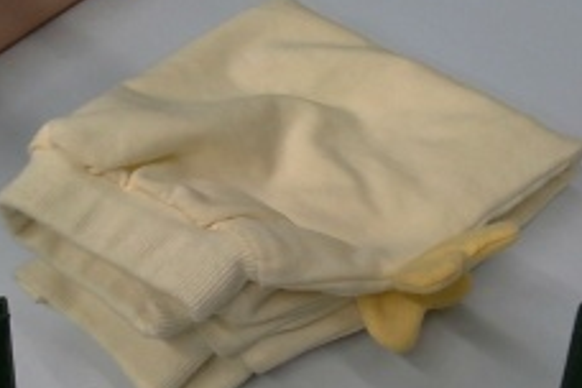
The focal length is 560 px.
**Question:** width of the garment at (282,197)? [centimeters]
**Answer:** I'd estimate 18.1 centimeters.

